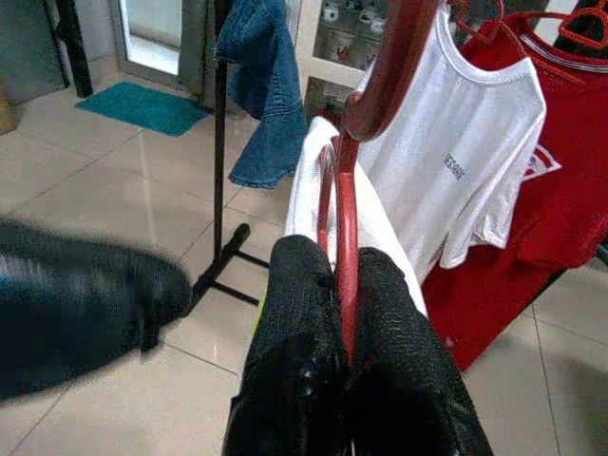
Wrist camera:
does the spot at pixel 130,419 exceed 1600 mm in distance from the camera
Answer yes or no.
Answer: No
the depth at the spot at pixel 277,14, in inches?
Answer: 22.3 in
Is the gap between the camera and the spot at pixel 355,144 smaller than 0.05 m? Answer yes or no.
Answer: No
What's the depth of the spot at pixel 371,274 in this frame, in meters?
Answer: 0.077 m
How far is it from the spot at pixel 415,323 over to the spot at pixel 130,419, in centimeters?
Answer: 94.4 cm
